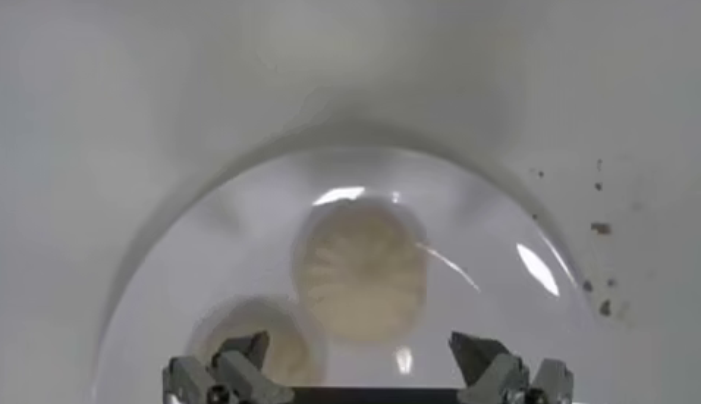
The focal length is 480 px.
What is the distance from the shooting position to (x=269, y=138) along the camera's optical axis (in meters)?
0.313

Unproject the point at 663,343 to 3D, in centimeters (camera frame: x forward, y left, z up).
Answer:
(33.2, -21.7, -9.8)

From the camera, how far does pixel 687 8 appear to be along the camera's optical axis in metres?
0.360

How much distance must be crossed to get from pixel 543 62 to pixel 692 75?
0.373 feet

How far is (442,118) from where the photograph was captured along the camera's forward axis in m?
0.328

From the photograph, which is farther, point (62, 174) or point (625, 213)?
point (625, 213)

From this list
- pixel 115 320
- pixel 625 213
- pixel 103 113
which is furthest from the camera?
pixel 625 213

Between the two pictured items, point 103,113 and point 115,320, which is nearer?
point 115,320

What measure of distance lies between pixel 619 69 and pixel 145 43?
0.324 meters

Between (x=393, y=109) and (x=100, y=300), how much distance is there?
22.3cm

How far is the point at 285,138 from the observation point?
0.314 m

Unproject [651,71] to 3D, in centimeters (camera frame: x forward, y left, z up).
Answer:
(35.1, -21.5, 9.3)

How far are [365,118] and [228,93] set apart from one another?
91 mm

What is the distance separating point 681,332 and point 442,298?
6.90 inches

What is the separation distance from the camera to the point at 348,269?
0.304 metres

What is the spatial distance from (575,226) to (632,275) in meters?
0.053

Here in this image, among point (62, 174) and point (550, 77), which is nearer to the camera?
point (62, 174)

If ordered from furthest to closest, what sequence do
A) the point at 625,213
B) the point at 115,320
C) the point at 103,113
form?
the point at 625,213 > the point at 103,113 > the point at 115,320

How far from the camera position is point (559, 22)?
0.346m

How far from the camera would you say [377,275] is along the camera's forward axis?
30.7cm

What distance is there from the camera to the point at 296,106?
0.317 m

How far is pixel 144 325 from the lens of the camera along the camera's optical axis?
274 mm

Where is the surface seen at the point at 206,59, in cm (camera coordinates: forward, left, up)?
(31.3, 9.4, 9.2)
